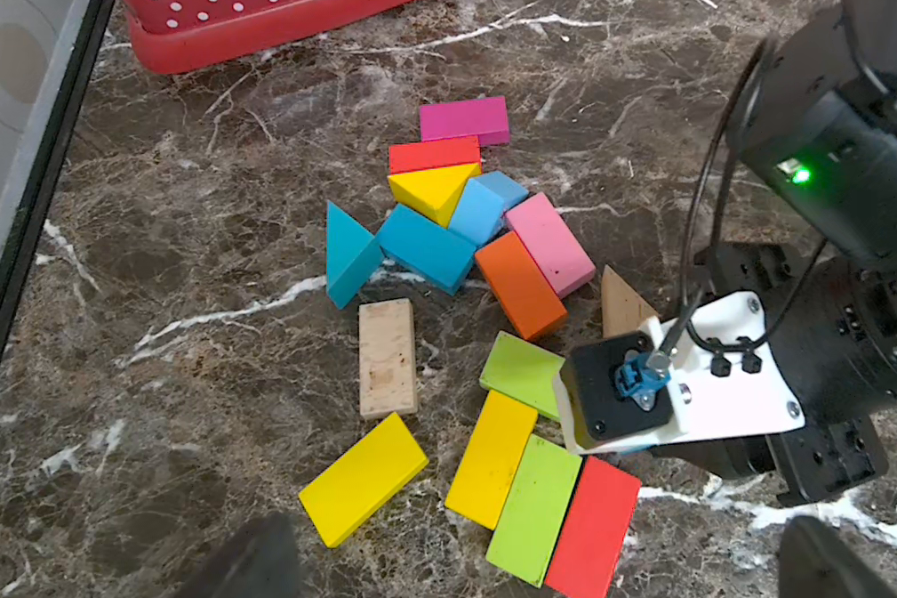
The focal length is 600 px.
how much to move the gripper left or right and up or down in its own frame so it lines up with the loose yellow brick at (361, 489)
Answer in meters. left: 0.086 m, down: 0.169 m
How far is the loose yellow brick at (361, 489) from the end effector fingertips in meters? around 0.241 m
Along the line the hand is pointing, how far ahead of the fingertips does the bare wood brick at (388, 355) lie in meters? around 0.203 m
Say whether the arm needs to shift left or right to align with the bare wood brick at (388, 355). left
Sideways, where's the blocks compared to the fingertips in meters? left: 0.062 m
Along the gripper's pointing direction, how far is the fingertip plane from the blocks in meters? around 0.254 m
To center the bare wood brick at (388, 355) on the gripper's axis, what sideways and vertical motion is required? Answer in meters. left: 0.080 m, down: 0.132 m
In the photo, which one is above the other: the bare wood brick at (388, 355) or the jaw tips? the bare wood brick at (388, 355)
